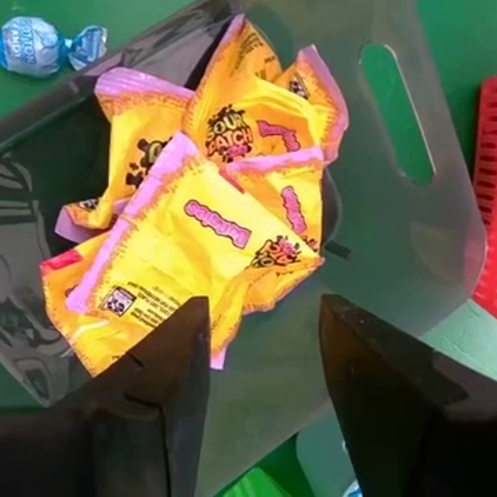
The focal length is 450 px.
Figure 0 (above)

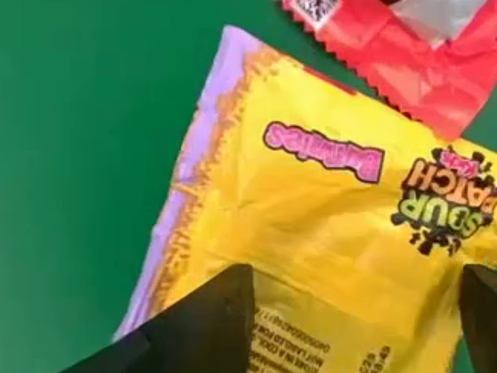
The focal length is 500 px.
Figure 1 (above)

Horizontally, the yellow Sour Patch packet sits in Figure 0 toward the left.
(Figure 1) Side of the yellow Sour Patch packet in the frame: right.
